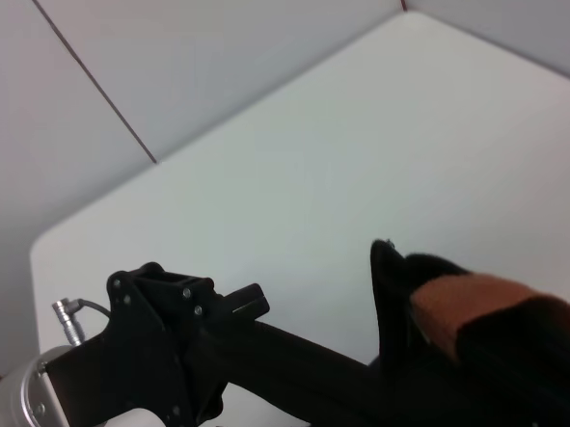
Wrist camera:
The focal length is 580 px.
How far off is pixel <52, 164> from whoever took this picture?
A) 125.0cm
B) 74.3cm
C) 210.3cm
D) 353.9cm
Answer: B)
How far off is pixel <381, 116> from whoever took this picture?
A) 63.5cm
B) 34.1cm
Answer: A)
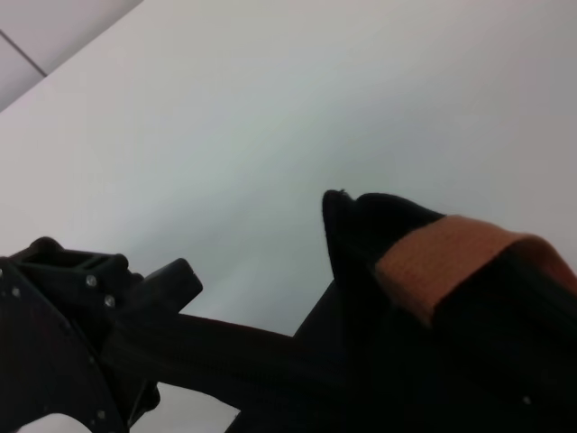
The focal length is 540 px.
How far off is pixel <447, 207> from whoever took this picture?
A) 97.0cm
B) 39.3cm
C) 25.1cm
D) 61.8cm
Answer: B)
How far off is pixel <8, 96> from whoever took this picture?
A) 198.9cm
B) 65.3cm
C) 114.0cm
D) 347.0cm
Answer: B)
